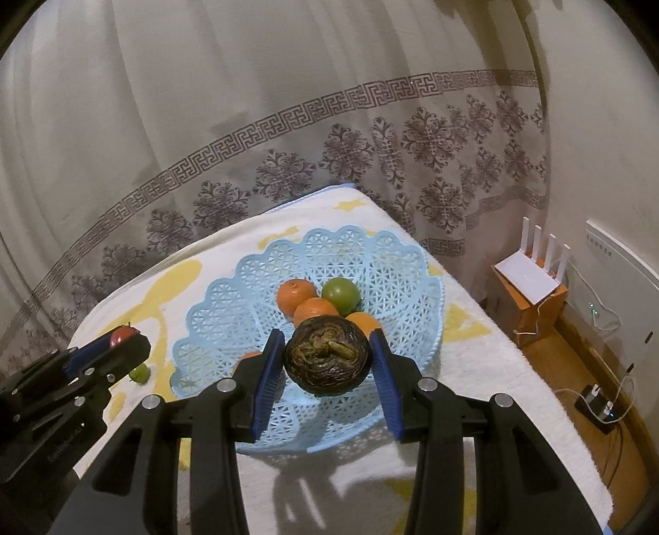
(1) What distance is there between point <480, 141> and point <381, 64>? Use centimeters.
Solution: roughly 38.6 cm
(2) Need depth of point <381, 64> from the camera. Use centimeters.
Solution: roughly 37.2 cm
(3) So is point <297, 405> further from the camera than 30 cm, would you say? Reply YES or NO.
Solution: NO
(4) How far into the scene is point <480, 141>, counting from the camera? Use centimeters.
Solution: roughly 58.0 cm
